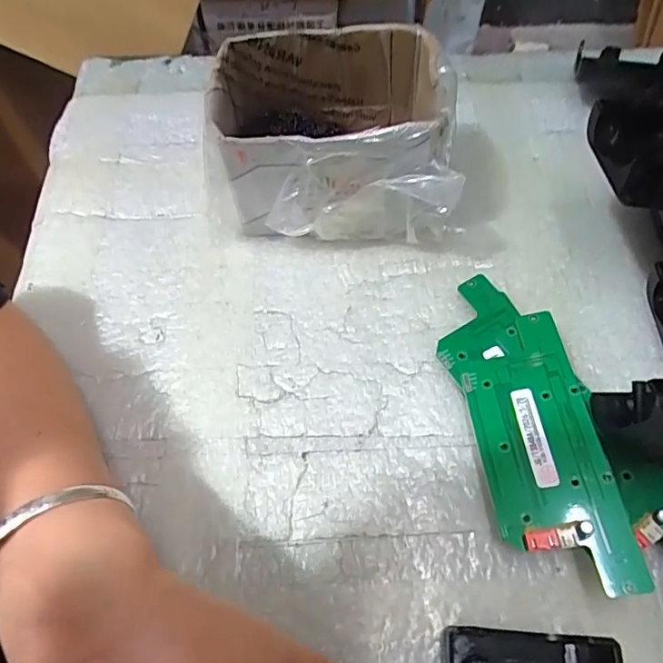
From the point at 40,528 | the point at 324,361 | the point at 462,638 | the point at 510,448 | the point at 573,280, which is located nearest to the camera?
the point at 40,528

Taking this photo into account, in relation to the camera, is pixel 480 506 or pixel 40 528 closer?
pixel 40 528

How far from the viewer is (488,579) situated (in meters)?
0.249

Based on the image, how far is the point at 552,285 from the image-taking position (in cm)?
32.6

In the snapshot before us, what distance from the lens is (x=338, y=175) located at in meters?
0.296

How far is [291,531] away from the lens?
0.851ft

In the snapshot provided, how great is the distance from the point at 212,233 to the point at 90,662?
0.237 meters

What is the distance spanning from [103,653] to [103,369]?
16.6cm

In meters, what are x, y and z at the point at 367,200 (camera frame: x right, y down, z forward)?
(0.020, -0.074, 0.305)

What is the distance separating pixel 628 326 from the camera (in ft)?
1.025

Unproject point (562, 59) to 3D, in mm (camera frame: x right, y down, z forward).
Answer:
(180, -212, 425)

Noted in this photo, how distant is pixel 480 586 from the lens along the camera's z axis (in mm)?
247

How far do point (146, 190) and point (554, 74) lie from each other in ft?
1.046

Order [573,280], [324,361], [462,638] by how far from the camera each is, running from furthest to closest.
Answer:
1. [573,280]
2. [324,361]
3. [462,638]

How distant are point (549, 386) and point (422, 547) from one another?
10.1 cm

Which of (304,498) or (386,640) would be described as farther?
(304,498)

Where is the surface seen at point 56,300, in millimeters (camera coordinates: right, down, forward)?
(-160, -18, 317)

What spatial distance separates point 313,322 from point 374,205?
7.5 centimetres

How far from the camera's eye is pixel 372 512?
26.2 cm

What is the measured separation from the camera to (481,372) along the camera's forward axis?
0.288m

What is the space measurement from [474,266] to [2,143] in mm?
682

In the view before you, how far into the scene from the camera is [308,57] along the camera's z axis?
0.343 m
